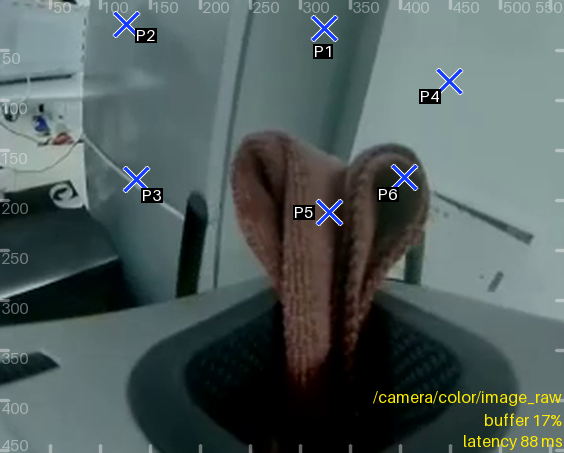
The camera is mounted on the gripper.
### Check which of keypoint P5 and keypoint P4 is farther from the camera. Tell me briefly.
Keypoint P4, I'd say.

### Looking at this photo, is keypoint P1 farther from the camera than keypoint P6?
Yes

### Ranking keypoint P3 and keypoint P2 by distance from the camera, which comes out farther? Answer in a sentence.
Keypoint P3, it's more distant.

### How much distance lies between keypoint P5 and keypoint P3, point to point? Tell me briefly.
approx 62.7 cm

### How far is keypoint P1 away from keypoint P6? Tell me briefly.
About 61.1 cm apart.

